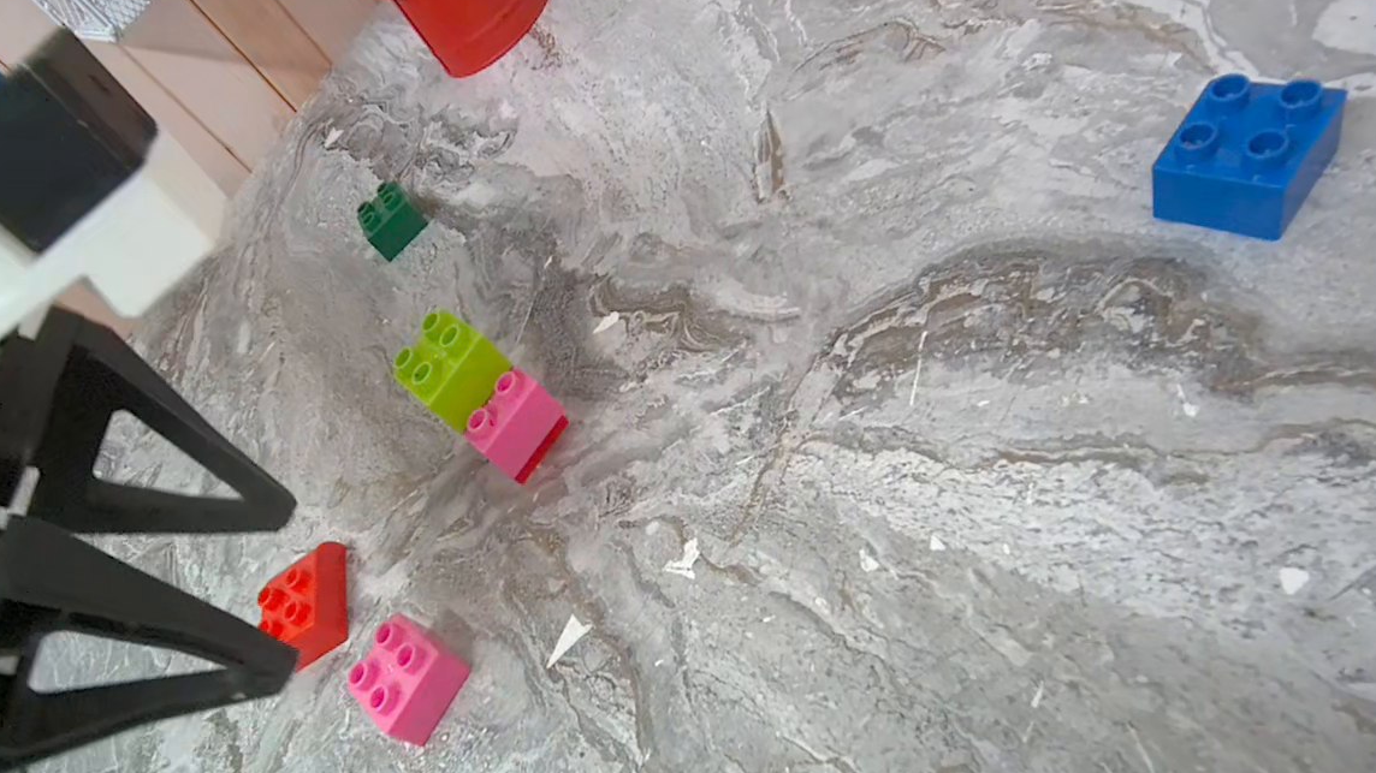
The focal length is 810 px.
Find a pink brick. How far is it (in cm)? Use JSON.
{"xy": [409, 679], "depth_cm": 29.2}
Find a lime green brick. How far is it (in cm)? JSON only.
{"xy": [449, 369], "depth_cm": 29.8}
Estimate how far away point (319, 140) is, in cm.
64.5
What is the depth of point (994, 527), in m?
0.23
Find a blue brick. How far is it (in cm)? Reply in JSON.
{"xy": [1251, 149], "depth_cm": 21.4}
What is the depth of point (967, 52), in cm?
31.4
